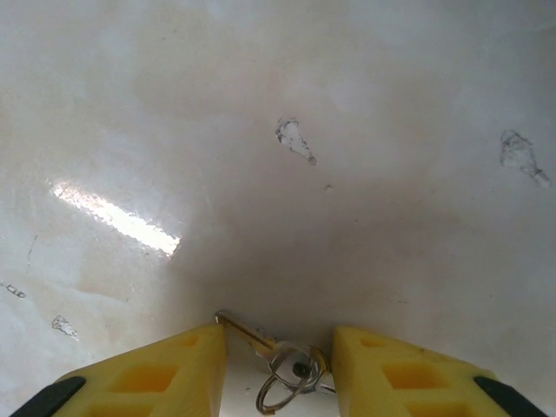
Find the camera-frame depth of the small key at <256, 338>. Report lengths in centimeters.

About 9.2 cm

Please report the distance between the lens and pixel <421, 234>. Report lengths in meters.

About 0.083 m

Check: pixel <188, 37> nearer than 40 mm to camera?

No

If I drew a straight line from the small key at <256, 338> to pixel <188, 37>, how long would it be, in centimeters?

About 7.6 cm

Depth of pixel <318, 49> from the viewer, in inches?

About 2.9 in

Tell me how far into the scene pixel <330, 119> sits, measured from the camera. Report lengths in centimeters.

About 7.8 cm

